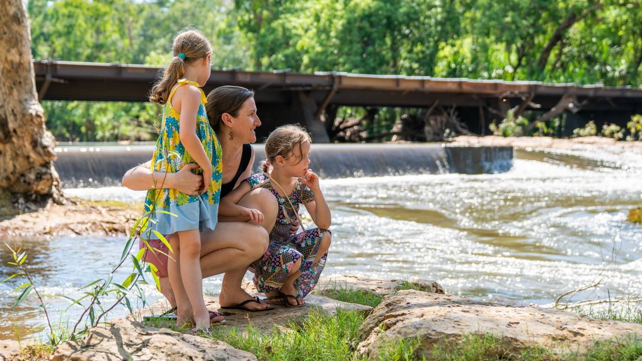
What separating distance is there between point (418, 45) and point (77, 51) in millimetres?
19587

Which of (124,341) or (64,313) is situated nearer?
(124,341)

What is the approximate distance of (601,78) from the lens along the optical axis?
33.4m

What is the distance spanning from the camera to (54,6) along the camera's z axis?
44.6 metres

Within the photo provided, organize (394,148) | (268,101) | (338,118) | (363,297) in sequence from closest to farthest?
(363,297) < (394,148) < (268,101) < (338,118)

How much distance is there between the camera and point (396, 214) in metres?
11.2

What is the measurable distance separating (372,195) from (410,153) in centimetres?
441

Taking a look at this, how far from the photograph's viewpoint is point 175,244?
3.88m

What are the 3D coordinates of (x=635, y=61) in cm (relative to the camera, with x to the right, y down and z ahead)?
(1348, -509, 3299)

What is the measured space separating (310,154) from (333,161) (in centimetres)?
50

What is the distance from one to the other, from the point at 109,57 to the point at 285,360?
143 ft

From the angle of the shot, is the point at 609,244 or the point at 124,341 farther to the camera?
the point at 609,244

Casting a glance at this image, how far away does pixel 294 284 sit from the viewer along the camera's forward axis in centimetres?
432

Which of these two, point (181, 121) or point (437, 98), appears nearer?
point (181, 121)

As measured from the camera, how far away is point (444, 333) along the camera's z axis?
121 inches

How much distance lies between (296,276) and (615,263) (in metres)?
4.67

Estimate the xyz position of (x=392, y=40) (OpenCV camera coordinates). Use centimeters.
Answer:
(300, -589, 3258)

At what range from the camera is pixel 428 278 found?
6.94 metres

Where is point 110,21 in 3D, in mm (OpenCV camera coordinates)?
(-13338, -10072, 49114)

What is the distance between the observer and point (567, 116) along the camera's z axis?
91.9 feet

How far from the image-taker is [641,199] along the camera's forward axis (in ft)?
40.6

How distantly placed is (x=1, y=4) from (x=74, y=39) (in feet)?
114

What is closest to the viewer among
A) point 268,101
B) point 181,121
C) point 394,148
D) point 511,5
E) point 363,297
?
point 181,121
